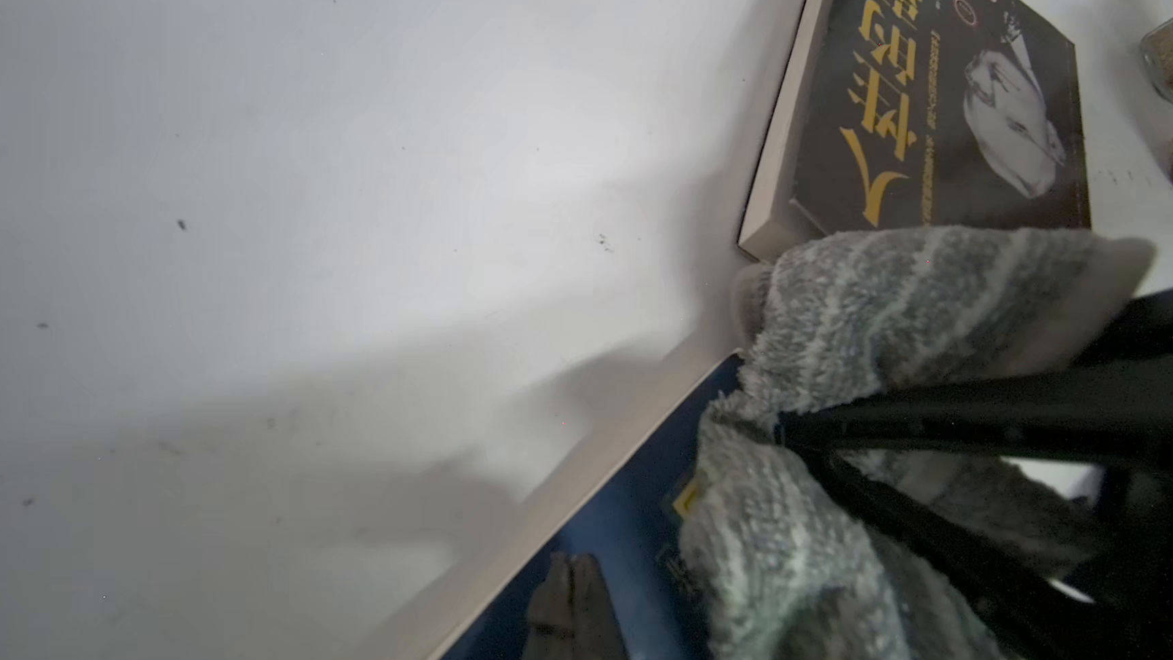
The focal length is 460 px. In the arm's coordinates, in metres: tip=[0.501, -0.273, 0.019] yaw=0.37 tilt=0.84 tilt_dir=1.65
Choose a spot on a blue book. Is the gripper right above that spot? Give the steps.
Blue book: at (631, 483)
Where the gripper would land: (554, 567)
Error right in the picture ≈ 0.019 m
Error up in the picture ≈ 0.017 m
Picture right, in the arm's axes = (cos(yaw), sin(yaw)) = (cos(0.37), sin(0.37)) = (0.932, 0.362)
Picture up, in the arm's axes = (-sin(yaw), cos(yaw)) = (-0.362, 0.932)
Move = error right × picture right + error up × picture up = 0.019 × (0.932, 0.362) + 0.017 × (-0.362, 0.932) = (0.012, 0.023) m
Target = tip + move = (0.501, -0.273) + (0.012, 0.023) = (0.513, -0.250) m
Length of the move = √(0.012² + 0.023²) = 0.026 m
Lined up (within 0.02 m)? 0.026 ≥ 0.02, so no
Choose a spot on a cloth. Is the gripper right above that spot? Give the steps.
Cloth: at (870, 313)
Where the gripper would land: (554, 567)
Error right in the picture ≈ 0.056 m
Error up in the picture ≈ 0.049 m
Picture right, in the arm's axes = (cos(yaw), sin(yaw)) = (cos(0.37), sin(0.37)) = (0.932, 0.362)
Picture up, in the arm's axes = (-sin(yaw), cos(yaw)) = (-0.362, 0.932)
Move = error right × picture right + error up × picture up = 0.056 × (0.932, 0.362) + 0.049 × (-0.362, 0.932) = (0.034, 0.066) m
Target = tip + move = (0.501, -0.273) + (0.034, 0.066) = (0.535, -0.207) m
Length of the move = √(0.034² + 0.066²) = 0.074 m
Lined up (within 0.02 m)? 0.074 ≥ 0.02, so no
